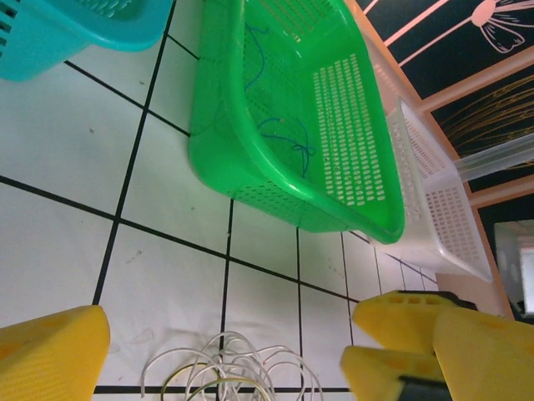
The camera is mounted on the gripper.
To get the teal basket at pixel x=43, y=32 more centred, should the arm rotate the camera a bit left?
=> Yes
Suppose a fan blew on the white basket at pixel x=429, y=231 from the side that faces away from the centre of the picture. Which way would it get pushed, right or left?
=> Left
